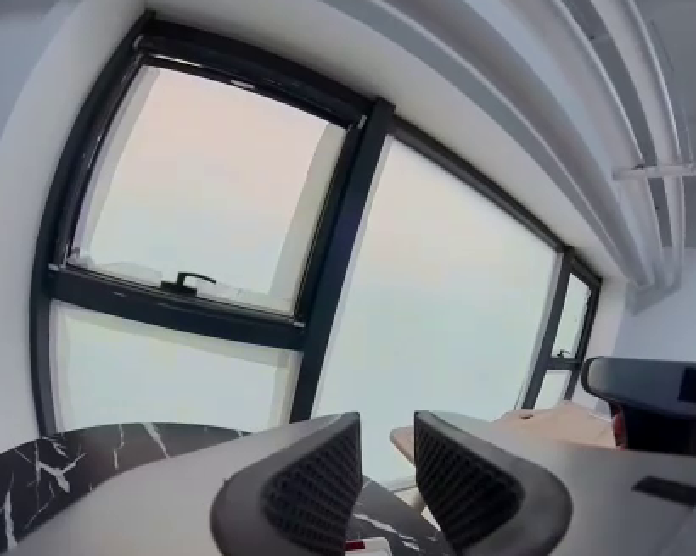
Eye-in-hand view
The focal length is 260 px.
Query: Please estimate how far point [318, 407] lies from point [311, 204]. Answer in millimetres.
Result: 785
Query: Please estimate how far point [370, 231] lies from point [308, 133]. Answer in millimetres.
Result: 435
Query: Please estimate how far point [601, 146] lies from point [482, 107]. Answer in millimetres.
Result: 688
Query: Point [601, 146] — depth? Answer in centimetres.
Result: 76
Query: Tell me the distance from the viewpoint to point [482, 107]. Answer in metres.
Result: 0.71
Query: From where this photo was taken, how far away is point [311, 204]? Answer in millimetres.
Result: 906
